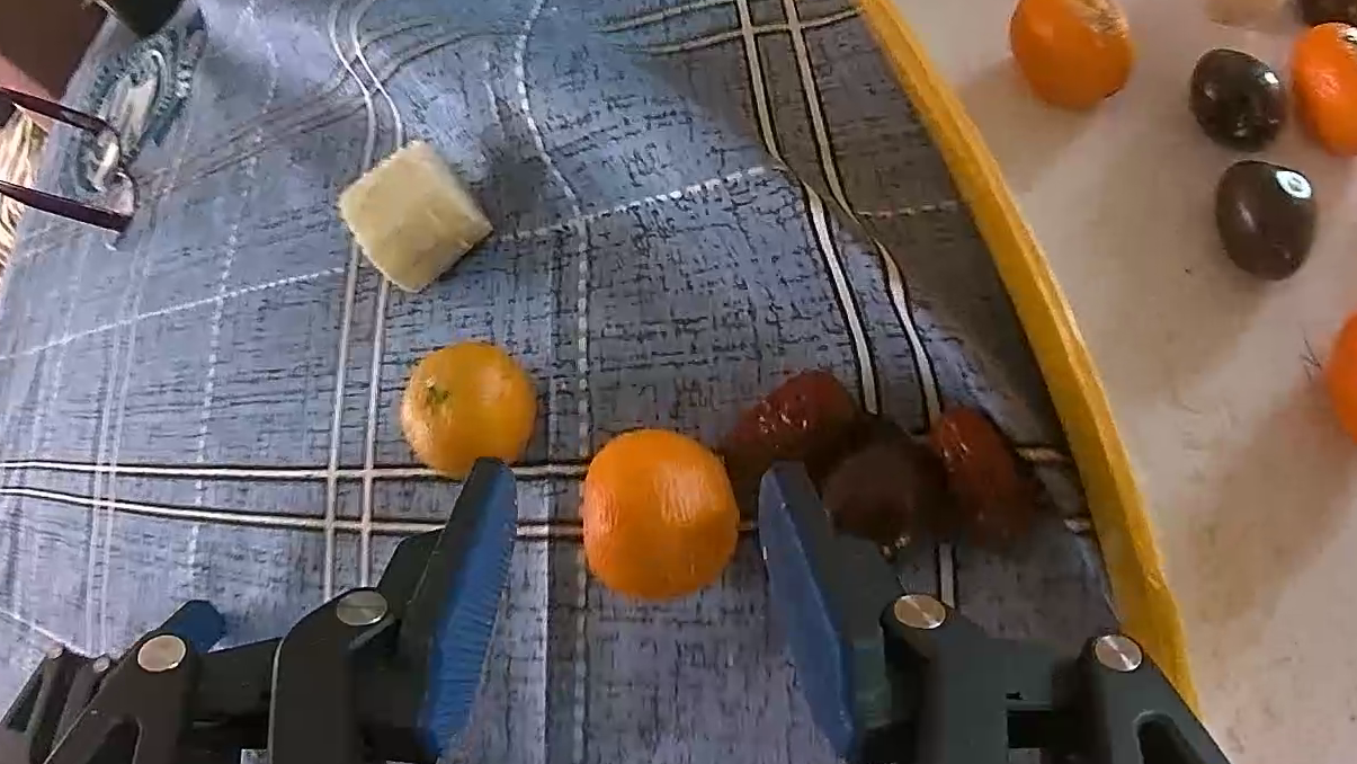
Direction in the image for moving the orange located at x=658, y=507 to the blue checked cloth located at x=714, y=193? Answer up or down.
up
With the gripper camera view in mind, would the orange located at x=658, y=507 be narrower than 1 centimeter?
no
